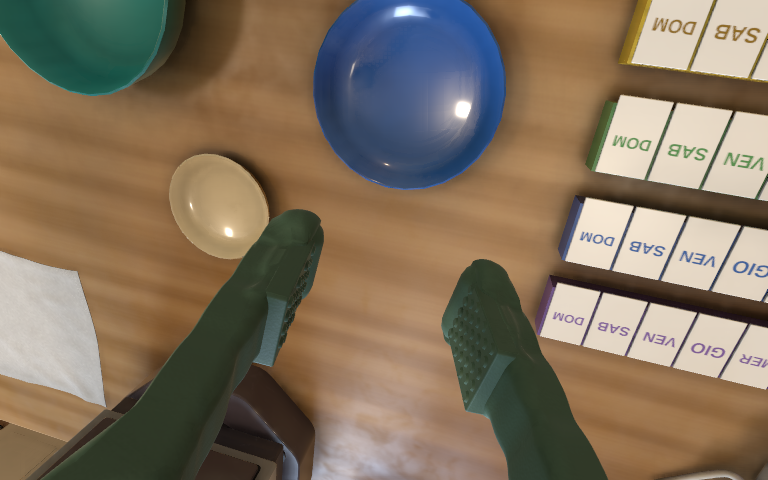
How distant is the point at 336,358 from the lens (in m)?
0.442

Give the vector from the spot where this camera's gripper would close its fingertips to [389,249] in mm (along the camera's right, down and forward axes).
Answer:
(4, -3, 246)

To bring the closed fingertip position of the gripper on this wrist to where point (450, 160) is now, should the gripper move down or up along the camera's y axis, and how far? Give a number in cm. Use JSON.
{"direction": "up", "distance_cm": 7.3}

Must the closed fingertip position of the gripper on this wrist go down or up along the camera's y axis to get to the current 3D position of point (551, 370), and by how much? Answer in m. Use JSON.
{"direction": "down", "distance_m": 0.019}

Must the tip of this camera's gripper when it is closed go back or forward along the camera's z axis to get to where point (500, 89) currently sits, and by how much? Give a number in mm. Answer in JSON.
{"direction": "forward", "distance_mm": 155}

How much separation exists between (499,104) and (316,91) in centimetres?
13.4

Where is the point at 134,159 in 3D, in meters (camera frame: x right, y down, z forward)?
(-0.239, -0.077, 0.408)

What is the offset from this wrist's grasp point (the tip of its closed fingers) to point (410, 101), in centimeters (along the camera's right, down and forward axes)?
(2.0, -11.8, 19.1)

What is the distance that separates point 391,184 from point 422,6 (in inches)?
4.95

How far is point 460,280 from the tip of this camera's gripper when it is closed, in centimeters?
2.3

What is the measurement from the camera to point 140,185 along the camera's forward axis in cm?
41.8

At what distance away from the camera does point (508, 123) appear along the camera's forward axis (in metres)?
0.319

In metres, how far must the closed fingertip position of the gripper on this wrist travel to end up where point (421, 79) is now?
0.228

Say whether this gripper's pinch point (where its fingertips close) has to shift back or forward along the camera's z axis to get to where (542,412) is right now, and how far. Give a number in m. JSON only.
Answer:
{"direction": "back", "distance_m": 0.045}

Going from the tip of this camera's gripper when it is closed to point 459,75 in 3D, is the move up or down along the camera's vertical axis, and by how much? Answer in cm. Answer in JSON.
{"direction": "up", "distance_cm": 13.2}

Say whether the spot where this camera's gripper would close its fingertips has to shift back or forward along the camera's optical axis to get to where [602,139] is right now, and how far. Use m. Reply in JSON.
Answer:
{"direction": "forward", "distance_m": 0.153}

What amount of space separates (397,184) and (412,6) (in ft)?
0.409

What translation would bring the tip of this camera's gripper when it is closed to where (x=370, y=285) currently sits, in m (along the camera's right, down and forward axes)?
(-0.013, 0.031, 0.264)

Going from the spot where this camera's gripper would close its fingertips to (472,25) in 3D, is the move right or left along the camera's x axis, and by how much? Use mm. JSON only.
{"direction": "right", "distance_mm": 59}

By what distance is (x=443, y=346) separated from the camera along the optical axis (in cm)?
40.6
